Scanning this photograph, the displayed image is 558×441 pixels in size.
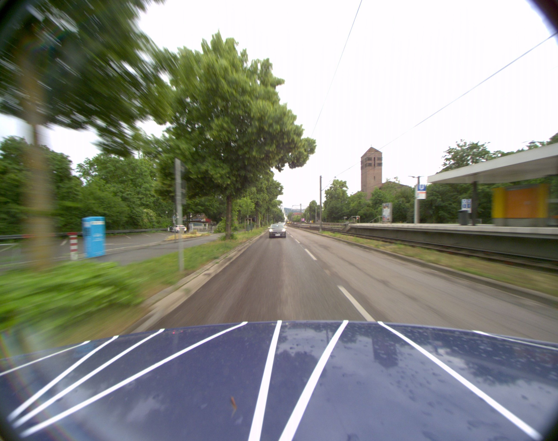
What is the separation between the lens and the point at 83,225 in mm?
22568

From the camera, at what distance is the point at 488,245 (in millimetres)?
9187

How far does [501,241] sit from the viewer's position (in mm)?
8629

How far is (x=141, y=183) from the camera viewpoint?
37.9 m

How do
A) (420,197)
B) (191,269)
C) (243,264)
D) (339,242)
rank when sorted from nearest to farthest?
(191,269)
(243,264)
(339,242)
(420,197)

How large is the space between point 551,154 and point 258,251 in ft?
39.4

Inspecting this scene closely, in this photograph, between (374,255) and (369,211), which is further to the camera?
(369,211)

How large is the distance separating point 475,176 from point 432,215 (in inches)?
1354

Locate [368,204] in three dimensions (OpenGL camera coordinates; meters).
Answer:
(31.18, 6.57, -68.93)

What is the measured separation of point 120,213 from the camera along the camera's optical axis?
81.7 ft

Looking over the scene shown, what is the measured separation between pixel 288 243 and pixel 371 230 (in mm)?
10396

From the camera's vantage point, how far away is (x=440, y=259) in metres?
7.11

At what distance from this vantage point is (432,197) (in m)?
34.8

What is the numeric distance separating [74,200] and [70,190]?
202 centimetres

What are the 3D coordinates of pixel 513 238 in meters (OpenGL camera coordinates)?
(9.18, -0.63, -7.71)

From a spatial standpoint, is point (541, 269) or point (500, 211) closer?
point (541, 269)

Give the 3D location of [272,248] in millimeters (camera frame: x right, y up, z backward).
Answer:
(-475, -1596, -12088)

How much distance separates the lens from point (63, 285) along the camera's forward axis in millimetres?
2832

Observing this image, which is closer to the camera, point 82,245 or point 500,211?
point 500,211

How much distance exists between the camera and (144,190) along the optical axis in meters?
37.1

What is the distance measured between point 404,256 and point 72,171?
2852 cm

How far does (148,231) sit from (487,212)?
54.7 m

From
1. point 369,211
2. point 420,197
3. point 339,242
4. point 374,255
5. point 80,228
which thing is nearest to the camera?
point 374,255
